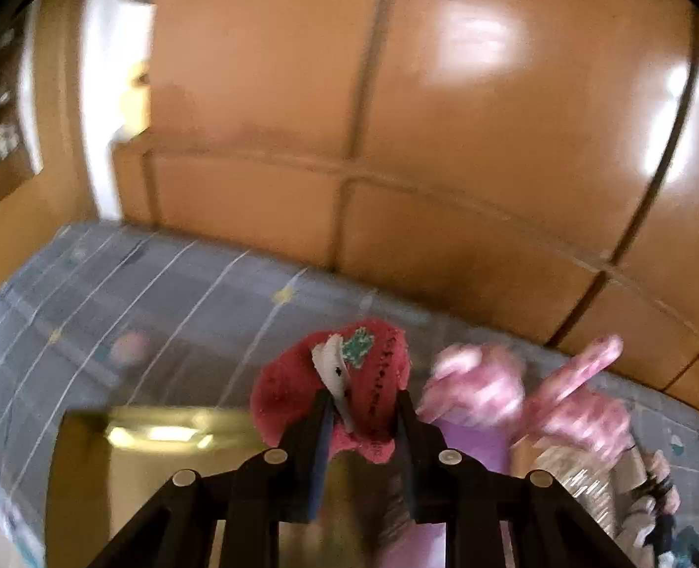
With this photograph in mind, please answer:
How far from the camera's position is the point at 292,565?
14.5 cm

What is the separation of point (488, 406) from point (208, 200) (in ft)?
1.600

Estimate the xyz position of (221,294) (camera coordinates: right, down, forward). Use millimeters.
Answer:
(-178, 11, 396)

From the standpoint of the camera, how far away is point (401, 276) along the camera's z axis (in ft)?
1.431

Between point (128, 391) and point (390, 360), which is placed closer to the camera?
point (390, 360)

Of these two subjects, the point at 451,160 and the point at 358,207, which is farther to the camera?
the point at 358,207

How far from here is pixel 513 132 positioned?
0.273 meters

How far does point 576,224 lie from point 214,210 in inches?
21.12

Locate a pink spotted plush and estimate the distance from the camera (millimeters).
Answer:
(482, 383), 217 millimeters

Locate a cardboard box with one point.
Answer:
(117, 467)

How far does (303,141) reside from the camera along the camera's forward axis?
357mm

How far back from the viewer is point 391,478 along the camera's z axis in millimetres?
214

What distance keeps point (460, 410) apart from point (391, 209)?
26.2cm

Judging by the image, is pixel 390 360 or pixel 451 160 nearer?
pixel 390 360

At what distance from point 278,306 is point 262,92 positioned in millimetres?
289

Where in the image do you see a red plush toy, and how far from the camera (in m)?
(328, 374), 0.113 m

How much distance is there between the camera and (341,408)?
10.6 cm

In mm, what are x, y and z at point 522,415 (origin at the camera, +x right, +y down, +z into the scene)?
(148, 109, 210)

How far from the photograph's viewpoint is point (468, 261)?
1.273ft

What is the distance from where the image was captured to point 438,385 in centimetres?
23.7
